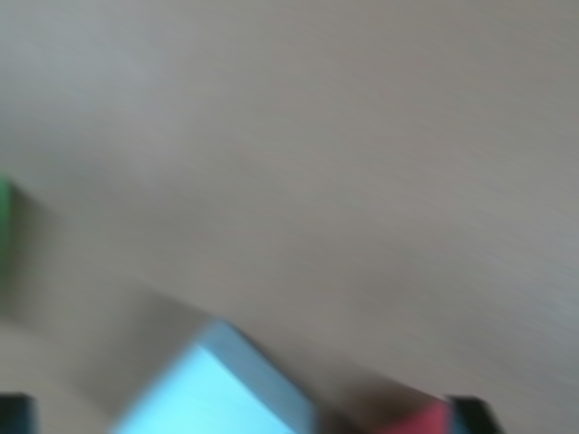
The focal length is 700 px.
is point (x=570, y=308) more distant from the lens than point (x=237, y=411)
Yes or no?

yes

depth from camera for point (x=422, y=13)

roughly 12.9 inches

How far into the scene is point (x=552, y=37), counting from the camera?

roughly 12.9 inches

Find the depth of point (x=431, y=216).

roughly 13.2 inches

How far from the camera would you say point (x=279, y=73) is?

roughly 13.1 inches

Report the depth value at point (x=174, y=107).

roughly 13.2 inches

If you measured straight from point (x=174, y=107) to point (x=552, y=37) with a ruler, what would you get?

roughly 7.2 inches

